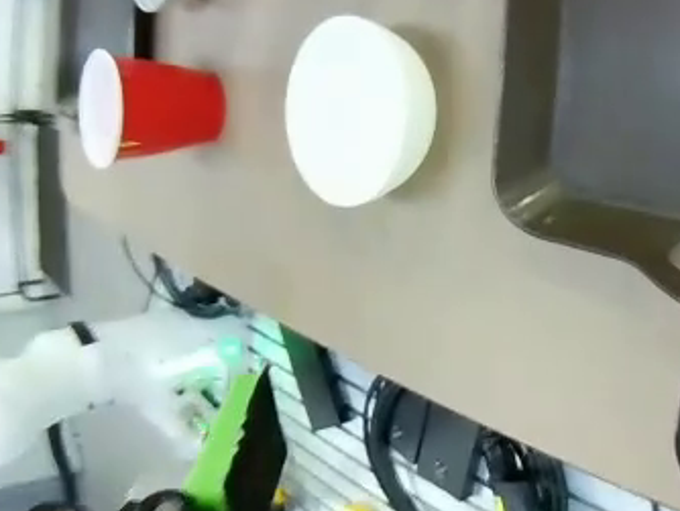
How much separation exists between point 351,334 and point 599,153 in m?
0.247

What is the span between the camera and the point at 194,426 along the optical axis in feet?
3.203

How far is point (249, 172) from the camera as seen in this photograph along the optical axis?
613 mm

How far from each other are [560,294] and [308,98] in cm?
20.0

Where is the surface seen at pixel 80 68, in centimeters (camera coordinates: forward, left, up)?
(89.0, 33.9, 22.9)

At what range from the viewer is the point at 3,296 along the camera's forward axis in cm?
420.5

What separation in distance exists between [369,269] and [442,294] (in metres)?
0.069

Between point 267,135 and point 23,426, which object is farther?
point 23,426

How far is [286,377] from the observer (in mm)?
878

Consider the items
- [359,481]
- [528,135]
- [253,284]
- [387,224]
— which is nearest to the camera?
[528,135]

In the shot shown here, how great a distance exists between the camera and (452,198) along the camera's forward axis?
43.6 cm

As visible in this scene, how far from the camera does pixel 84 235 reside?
3859 millimetres

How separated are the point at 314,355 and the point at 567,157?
1.654 feet

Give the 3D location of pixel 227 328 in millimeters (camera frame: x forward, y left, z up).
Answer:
(971, 150, -97)

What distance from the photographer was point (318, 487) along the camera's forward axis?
0.874 metres

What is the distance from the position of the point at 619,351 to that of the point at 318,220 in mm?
257

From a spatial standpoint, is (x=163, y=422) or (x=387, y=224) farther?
(x=163, y=422)

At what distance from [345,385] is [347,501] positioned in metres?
0.146

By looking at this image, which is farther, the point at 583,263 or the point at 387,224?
the point at 387,224

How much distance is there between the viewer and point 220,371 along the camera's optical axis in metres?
0.971

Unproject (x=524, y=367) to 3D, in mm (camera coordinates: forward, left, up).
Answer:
(410, -103, -65)

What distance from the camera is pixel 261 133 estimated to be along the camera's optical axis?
0.591m

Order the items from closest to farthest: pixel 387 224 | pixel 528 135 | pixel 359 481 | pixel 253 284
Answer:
1. pixel 528 135
2. pixel 387 224
3. pixel 253 284
4. pixel 359 481
